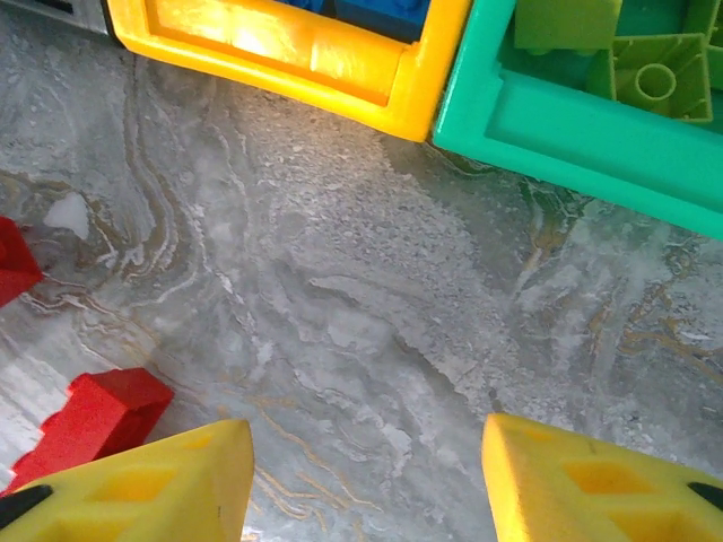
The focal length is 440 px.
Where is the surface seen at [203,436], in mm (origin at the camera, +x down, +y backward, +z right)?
(31, -82, -30)

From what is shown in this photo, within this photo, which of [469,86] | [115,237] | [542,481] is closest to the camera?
[542,481]

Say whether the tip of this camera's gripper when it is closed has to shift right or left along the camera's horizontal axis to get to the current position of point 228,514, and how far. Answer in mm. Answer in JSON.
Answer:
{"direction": "left", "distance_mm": 25}

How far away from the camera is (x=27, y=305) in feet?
0.604

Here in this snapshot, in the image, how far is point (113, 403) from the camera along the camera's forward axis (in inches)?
5.66

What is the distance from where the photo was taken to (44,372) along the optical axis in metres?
0.180

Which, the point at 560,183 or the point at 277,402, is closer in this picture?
the point at 560,183

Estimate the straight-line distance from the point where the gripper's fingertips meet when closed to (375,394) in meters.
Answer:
0.075

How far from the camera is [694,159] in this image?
128 mm

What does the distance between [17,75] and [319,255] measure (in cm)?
16.4

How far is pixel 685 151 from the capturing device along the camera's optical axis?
0.128 m

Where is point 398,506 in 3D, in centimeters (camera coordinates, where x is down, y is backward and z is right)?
(8.7, -16.2, 1.3)

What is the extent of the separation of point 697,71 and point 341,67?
0.391ft

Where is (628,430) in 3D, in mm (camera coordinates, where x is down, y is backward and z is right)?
(58, -159, 96)

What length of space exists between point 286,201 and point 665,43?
14.7 centimetres

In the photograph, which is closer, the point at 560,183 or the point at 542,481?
the point at 542,481

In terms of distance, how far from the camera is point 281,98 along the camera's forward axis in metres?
0.187

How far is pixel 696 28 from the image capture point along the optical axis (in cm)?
15.6

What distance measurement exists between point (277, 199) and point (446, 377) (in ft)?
0.320

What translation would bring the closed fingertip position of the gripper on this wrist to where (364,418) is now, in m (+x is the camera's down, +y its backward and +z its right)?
(0.020, -0.074, -0.001)

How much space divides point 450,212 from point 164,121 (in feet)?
0.422

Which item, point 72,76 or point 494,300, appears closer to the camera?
point 494,300

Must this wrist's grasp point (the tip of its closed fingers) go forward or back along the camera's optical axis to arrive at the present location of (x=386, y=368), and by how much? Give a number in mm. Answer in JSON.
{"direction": "forward", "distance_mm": 75}

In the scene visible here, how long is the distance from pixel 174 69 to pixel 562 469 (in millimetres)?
207

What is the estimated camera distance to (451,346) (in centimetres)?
16.8

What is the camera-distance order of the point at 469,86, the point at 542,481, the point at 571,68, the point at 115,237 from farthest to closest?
the point at 115,237
the point at 571,68
the point at 469,86
the point at 542,481

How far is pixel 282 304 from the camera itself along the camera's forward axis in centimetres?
17.5
